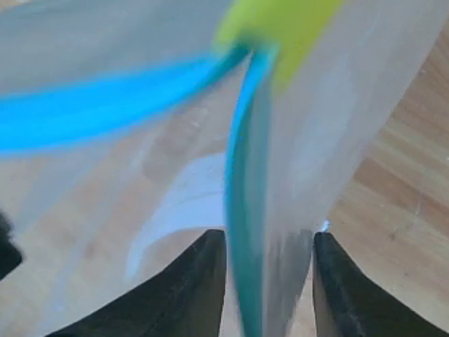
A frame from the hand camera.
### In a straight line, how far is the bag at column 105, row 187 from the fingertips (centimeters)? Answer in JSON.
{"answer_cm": 26.6}

